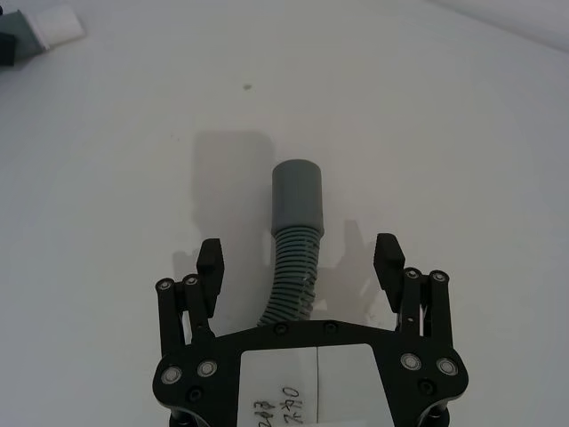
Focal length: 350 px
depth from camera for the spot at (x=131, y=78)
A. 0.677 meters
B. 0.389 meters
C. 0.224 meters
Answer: C
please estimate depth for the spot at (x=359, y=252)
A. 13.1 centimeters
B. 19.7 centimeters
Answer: B
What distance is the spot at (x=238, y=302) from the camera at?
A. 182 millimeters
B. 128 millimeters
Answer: A
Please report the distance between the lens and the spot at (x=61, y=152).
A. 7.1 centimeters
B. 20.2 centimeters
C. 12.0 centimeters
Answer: B
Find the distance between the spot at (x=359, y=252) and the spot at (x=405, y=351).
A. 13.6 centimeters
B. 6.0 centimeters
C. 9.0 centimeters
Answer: C
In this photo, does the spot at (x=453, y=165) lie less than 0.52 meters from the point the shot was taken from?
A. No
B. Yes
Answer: B
